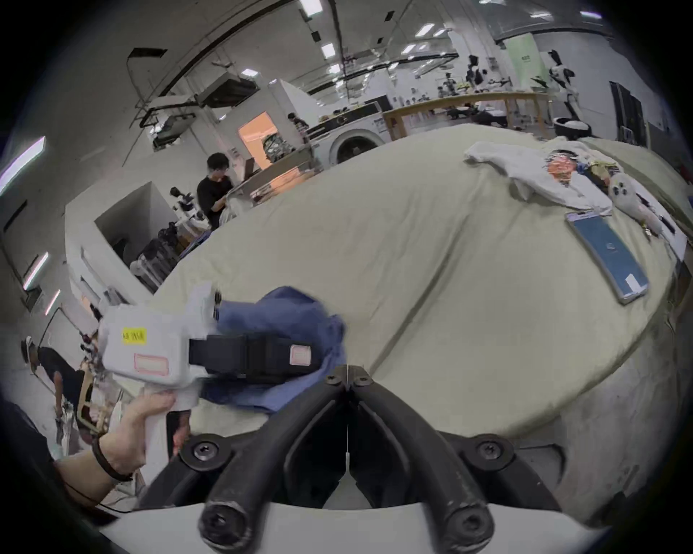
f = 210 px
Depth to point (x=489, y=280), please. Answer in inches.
It's roughly 7.4 in from the lens.
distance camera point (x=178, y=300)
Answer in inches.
The depth is 22.2 in.
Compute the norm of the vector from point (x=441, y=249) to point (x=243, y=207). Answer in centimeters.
Around 191.5 cm.
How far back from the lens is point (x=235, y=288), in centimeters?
42.2 cm.
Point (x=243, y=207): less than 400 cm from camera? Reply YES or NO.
YES
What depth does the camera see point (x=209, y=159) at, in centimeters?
The camera is 142.8 cm from point (x=209, y=159).
